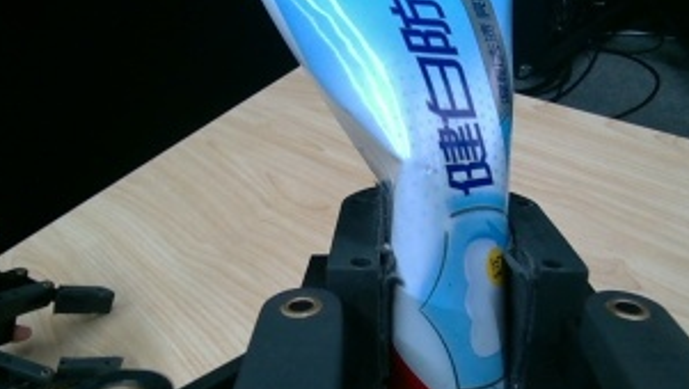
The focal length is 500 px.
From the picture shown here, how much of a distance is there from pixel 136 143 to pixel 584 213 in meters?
0.67

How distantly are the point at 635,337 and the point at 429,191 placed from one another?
37 mm

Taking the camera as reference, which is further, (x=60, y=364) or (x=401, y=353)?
(x=60, y=364)

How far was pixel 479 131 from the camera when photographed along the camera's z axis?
0.08 meters

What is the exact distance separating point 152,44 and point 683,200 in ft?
2.36

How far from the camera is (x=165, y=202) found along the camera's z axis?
20.54 inches

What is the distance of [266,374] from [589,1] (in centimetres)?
185.5

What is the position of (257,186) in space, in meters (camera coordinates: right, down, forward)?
(-0.084, -0.007, 0.502)

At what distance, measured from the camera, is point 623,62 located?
1.59m

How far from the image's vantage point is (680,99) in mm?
1381

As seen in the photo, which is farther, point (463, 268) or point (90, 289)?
point (90, 289)

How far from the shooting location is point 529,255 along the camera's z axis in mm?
78

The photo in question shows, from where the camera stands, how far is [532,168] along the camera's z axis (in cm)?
42.4

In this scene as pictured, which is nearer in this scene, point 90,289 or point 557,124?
point 90,289

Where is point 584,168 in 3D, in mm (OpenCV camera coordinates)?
(206, -23, 407)

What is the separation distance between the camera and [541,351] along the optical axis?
0.08 metres

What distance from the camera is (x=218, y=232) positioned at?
466mm

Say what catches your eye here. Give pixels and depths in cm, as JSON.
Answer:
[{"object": "tube", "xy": [431, 133], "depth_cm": 8.2}]
